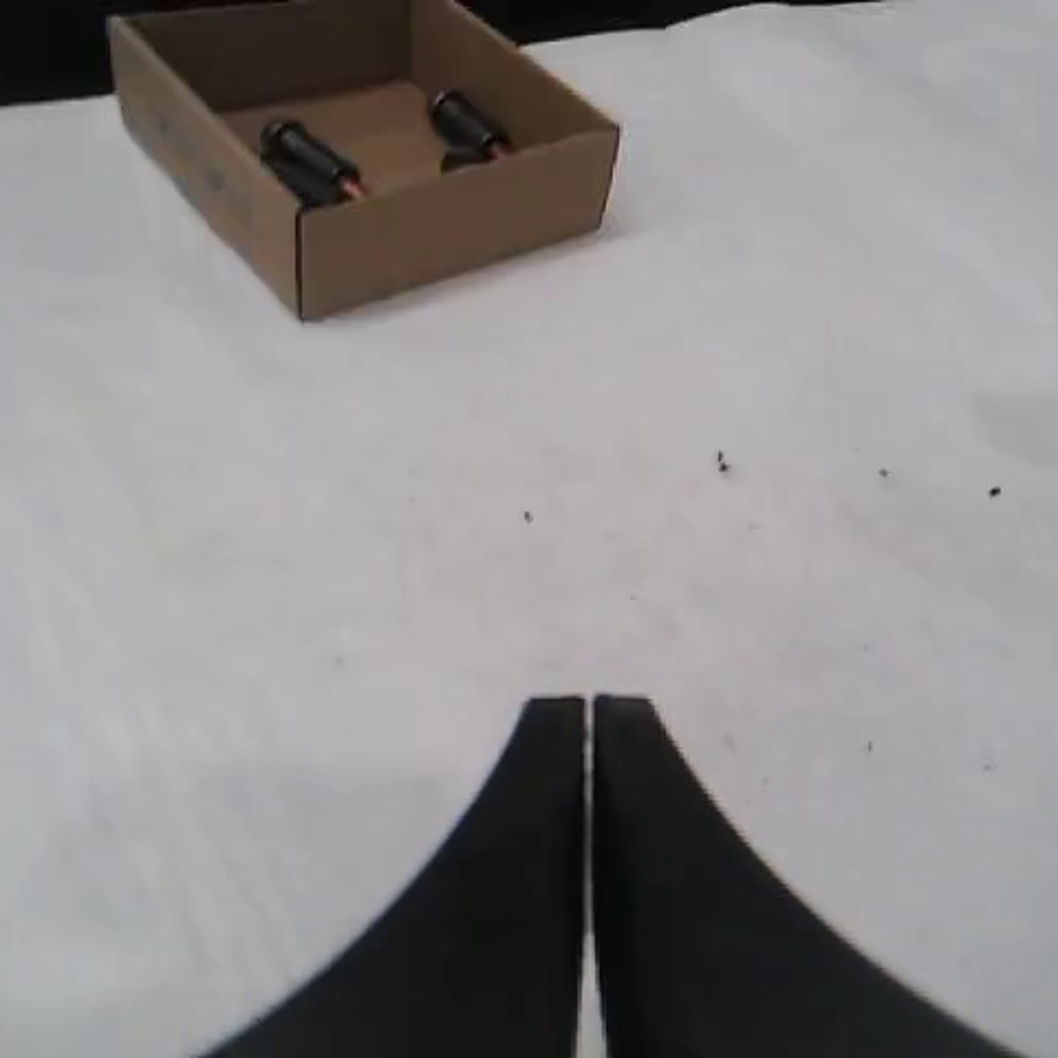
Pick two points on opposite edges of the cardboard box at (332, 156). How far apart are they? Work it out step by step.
True size ≈ 18.1 cm
Opposite edges: (168, 172), (618, 130)
Size in pixels = √((618 - 168)² + (172 - 130)²) = 452 px
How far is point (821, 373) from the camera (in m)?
0.435
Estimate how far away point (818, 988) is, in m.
0.066
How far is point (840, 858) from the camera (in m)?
0.289
